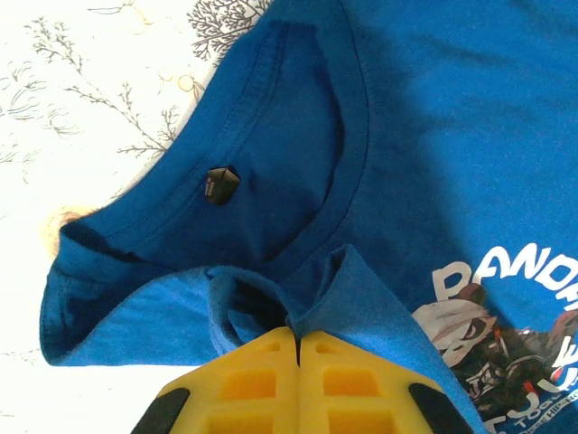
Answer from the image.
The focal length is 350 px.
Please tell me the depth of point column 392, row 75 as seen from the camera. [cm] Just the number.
17.1
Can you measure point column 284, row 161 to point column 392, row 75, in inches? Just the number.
2.6
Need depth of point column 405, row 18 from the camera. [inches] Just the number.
6.4
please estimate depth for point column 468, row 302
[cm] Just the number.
24.4
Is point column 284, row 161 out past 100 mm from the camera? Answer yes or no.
Yes.
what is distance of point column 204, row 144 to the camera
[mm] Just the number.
164
